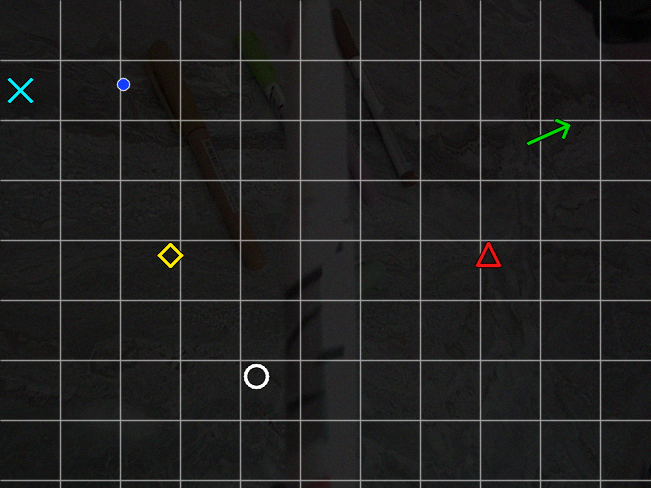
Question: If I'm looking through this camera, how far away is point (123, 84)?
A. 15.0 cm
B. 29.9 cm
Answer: B. 29.9 cm

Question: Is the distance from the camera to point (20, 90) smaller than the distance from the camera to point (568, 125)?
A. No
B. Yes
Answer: B. Yes

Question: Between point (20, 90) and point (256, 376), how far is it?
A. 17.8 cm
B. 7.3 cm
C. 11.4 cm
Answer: A. 17.8 cm

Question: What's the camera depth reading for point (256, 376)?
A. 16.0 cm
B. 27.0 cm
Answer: B. 27.0 cm

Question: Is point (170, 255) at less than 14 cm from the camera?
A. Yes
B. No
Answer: B. No

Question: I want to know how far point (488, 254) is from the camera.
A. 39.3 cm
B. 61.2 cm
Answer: A. 39.3 cm

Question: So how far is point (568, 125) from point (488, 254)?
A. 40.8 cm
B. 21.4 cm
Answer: B. 21.4 cm

